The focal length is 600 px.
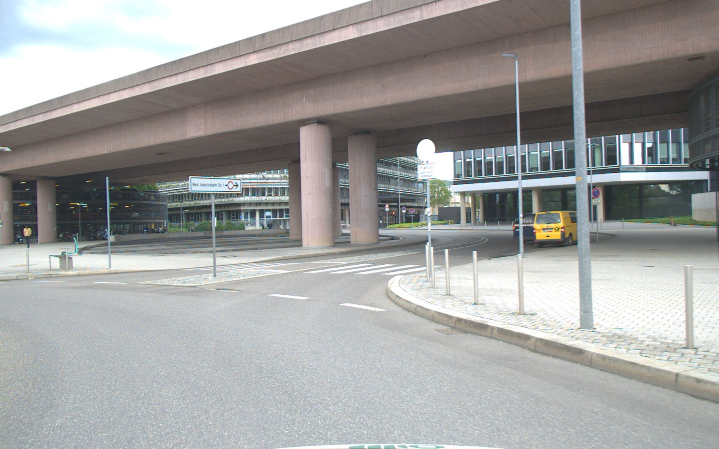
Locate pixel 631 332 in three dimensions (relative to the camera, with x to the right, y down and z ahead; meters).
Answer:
(3.44, 1.38, 7.82)

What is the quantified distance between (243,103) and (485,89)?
18.2 m

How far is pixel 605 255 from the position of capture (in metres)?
25.0

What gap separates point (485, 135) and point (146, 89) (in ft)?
82.3

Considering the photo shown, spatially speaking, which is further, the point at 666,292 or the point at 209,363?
the point at 666,292

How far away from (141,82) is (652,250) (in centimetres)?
3355

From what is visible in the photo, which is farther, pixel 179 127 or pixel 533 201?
pixel 533 201

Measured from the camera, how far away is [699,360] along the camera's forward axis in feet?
20.1

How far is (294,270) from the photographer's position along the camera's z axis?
882 inches

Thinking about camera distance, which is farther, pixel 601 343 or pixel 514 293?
pixel 514 293

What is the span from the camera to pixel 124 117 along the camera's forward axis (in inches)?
1916

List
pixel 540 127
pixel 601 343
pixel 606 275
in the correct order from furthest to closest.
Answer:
pixel 540 127 → pixel 606 275 → pixel 601 343

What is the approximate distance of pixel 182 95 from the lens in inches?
1648

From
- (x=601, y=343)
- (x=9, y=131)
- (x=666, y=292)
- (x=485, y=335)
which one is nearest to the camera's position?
(x=601, y=343)

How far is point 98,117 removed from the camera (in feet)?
161

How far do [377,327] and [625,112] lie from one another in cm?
3643

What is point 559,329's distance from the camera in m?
8.11

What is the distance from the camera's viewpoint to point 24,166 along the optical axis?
6351cm

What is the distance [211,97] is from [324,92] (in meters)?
9.80

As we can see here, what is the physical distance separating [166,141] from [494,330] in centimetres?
4288

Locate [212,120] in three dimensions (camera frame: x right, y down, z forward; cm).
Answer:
(-1106, -690, 4360)

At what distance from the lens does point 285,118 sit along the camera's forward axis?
128 ft

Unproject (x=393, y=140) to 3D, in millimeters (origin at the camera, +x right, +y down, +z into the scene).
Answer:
(2408, -6627, 52223)
